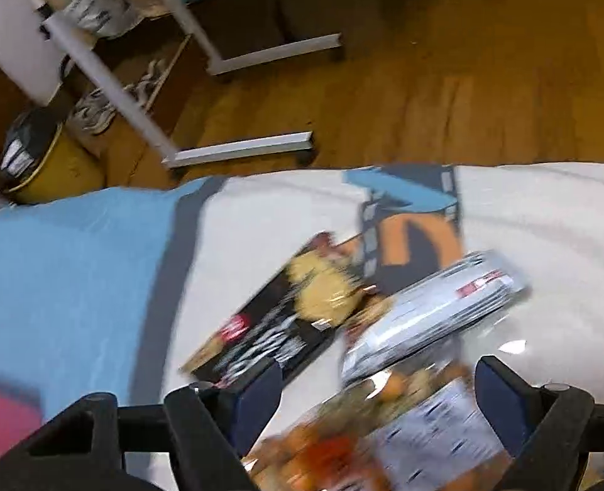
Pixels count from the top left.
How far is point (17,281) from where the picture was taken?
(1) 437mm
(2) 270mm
1
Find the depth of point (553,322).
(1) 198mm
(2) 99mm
1
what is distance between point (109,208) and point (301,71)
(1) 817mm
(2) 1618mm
1
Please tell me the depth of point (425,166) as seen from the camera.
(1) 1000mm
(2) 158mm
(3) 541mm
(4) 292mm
4
